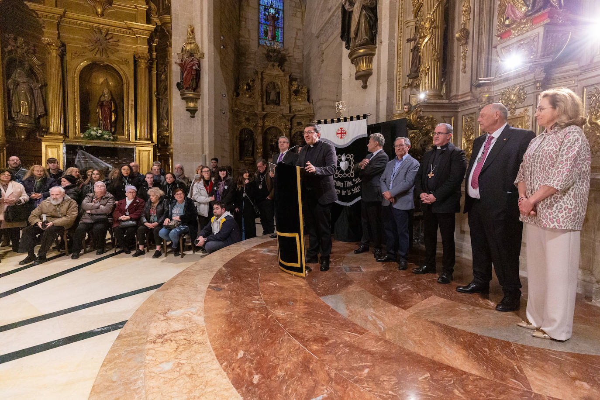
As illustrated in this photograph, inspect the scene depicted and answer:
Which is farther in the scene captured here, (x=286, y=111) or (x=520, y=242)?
(x=286, y=111)

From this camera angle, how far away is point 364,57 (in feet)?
21.3

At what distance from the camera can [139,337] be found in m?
2.01

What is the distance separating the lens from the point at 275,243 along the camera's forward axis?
4.63m

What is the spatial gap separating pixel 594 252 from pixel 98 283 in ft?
17.4

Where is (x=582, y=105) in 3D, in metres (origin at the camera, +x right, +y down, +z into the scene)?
(1.70, -0.57, 1.90)

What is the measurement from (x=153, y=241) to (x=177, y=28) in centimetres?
599

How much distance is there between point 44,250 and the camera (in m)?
4.90

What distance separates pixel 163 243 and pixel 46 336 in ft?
8.65

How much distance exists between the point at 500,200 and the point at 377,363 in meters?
1.61

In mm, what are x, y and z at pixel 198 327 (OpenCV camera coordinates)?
(-665, 840, 2072)

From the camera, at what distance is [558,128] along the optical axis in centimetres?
197

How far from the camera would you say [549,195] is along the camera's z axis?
1932 millimetres

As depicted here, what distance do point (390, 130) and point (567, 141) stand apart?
3311mm

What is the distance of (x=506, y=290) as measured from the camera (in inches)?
94.9

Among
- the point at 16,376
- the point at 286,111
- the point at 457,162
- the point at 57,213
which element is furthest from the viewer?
the point at 286,111

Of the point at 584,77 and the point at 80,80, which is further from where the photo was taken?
the point at 80,80

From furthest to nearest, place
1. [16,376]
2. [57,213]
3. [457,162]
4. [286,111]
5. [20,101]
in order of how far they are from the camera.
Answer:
1. [286,111]
2. [20,101]
3. [57,213]
4. [457,162]
5. [16,376]

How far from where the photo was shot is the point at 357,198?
501cm

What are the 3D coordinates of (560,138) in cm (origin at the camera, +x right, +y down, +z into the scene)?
(159, -37, 192)

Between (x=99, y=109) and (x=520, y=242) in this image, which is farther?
(x=99, y=109)

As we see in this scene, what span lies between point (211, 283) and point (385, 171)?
7.50ft

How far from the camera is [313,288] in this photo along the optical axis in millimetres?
2799
